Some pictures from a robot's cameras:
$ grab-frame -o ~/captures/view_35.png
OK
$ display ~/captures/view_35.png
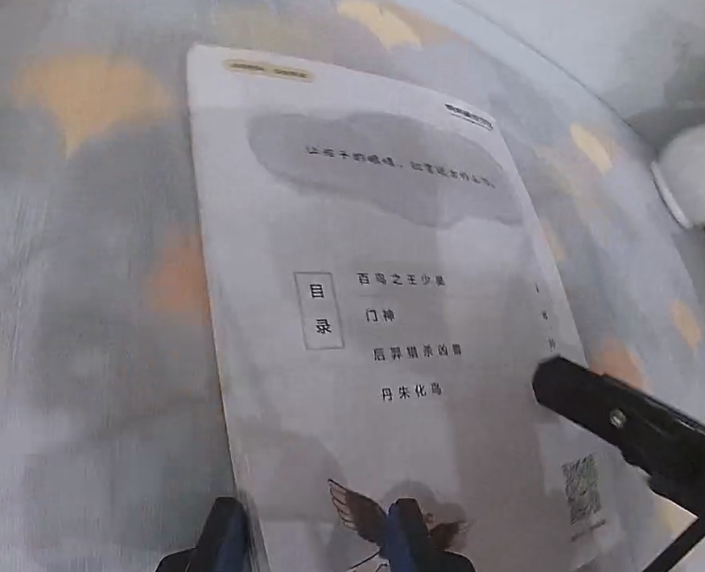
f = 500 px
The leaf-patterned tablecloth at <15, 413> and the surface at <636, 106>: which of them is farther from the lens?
surface at <636, 106>
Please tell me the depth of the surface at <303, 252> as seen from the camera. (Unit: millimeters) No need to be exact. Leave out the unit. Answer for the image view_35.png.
150
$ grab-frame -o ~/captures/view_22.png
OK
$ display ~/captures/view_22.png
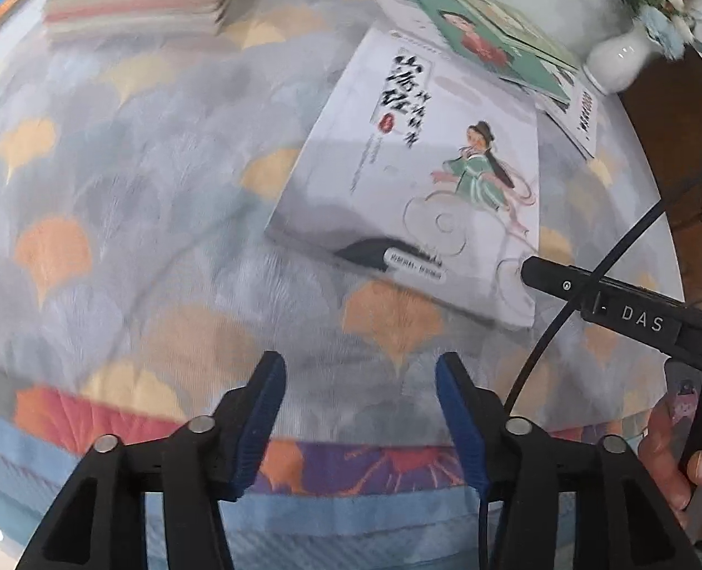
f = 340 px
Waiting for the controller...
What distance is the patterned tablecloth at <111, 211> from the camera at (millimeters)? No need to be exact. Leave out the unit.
144
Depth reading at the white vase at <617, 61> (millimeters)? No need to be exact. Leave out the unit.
358
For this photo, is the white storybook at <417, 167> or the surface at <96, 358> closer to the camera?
surface at <96, 358>
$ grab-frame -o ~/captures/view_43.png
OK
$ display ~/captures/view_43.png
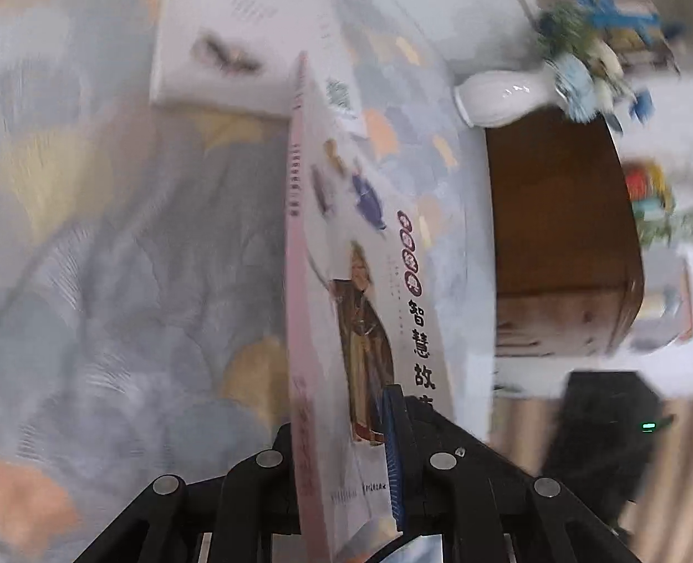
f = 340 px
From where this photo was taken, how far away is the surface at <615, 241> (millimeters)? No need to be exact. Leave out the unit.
382
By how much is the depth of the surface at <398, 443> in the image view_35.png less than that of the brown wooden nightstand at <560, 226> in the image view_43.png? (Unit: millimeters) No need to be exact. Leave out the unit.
310
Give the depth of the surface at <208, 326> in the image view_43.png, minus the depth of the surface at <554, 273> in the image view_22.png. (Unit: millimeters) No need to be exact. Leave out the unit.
-39
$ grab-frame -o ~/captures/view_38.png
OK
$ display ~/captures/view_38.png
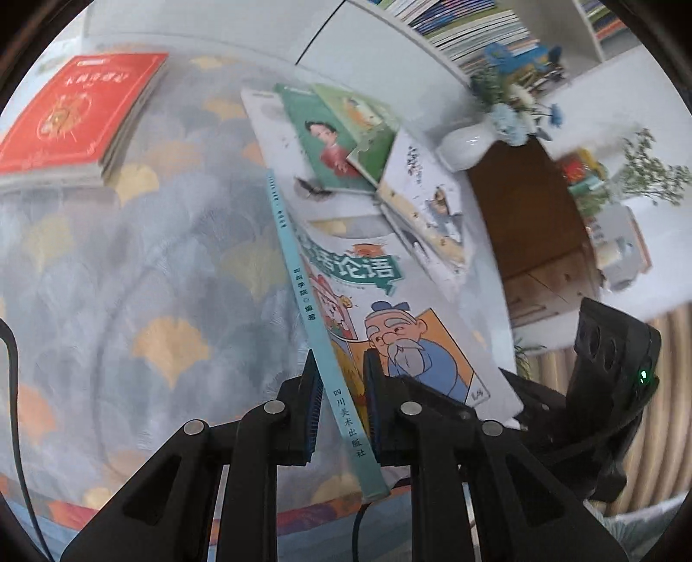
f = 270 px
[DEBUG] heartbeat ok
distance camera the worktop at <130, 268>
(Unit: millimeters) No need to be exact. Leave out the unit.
151
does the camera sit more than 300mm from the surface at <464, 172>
Yes.
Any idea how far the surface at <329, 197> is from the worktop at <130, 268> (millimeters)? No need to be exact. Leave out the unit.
212
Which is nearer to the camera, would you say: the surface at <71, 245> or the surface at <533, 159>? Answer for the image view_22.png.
surface at <71, 245>
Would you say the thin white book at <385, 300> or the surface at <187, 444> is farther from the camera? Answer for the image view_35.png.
thin white book at <385, 300>
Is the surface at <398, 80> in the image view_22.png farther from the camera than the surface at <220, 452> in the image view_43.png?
Yes.
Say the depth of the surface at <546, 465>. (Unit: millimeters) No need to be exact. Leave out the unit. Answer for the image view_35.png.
167
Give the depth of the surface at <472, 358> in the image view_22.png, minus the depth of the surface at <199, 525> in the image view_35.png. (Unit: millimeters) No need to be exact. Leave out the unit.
82
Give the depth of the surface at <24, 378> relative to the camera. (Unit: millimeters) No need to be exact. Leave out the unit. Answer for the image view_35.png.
95
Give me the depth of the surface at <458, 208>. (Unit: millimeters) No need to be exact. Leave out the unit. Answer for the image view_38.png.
426
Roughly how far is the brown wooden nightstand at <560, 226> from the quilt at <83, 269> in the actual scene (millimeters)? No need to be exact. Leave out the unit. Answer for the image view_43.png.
558
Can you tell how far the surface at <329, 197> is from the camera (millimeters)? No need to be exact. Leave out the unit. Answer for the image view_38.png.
282
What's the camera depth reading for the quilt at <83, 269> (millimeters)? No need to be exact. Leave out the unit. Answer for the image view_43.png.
105
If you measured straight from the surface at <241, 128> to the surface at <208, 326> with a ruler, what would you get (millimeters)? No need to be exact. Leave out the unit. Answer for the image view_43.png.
106
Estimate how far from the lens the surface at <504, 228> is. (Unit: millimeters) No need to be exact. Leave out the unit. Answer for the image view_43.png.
514
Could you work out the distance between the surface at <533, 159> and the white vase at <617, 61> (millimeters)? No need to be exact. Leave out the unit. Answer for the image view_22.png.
417
